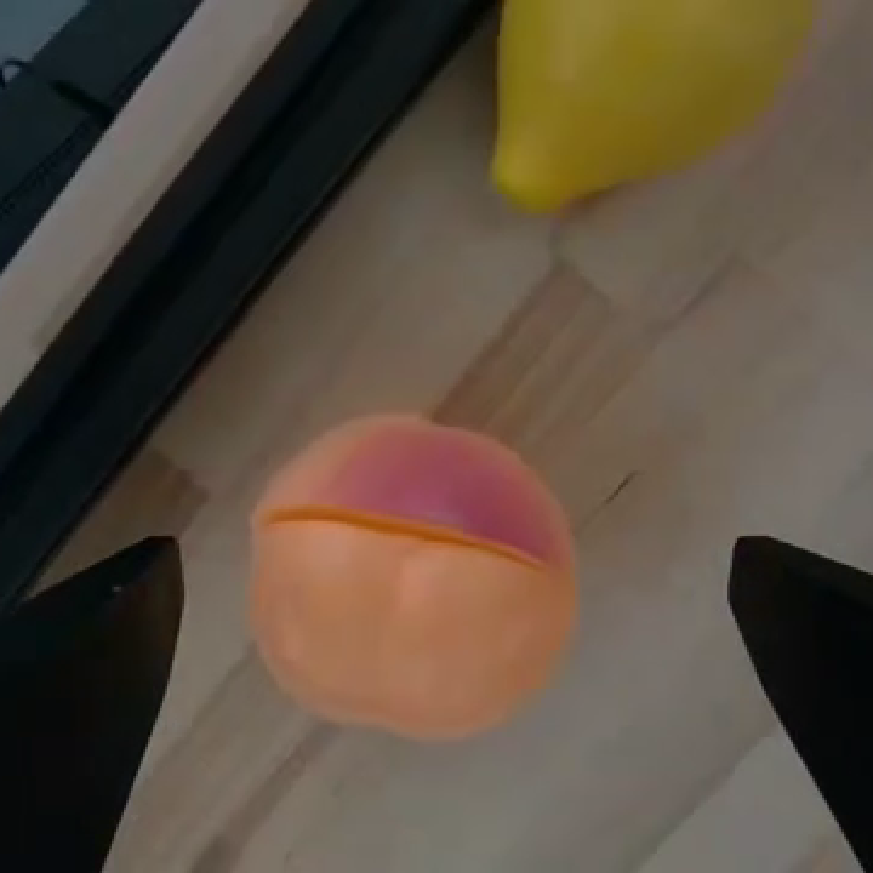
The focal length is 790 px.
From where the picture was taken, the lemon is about 11.5 cm away.
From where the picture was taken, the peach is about 10.8 cm away.
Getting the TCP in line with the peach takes 0.7 cm to the left and 0.2 cm up.
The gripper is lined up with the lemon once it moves 2.7 cm to the right and 6.6 cm up.
